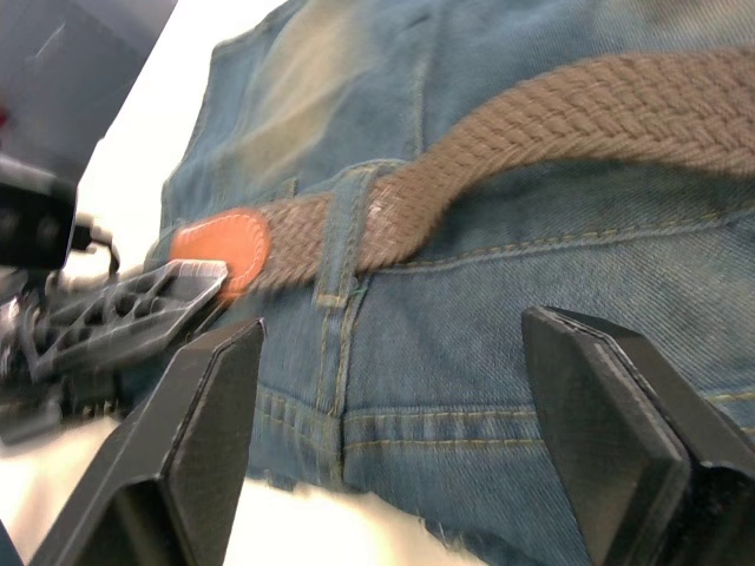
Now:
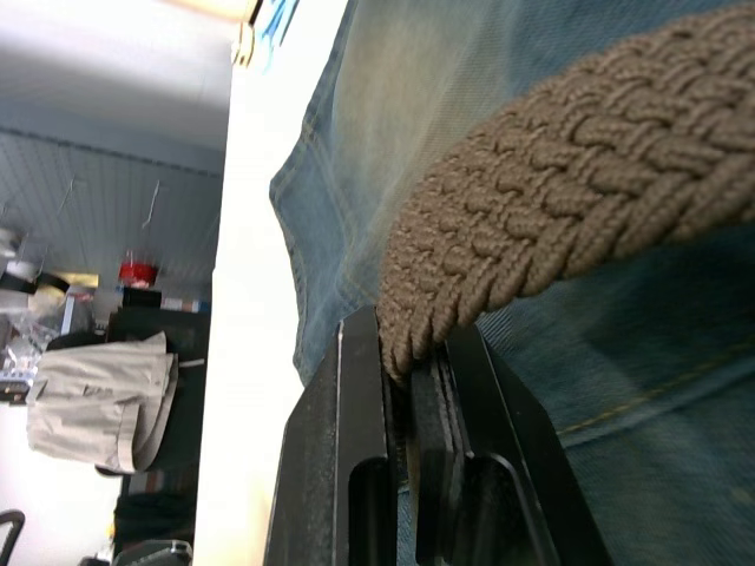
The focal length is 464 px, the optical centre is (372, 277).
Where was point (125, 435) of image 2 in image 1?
out of view
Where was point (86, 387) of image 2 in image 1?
out of view
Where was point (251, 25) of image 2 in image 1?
out of view
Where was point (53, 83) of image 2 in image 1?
out of view
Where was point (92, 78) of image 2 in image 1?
out of view
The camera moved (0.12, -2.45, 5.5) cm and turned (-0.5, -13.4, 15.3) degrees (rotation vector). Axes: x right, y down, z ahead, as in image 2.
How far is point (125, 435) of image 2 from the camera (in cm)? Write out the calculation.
In image 1: out of view, so can't triangulate
Depth by eye ≈ 115.8 cm
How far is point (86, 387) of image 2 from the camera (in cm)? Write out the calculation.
In image 1: out of view, so can't triangulate
Depth by eye ≈ 118.7 cm
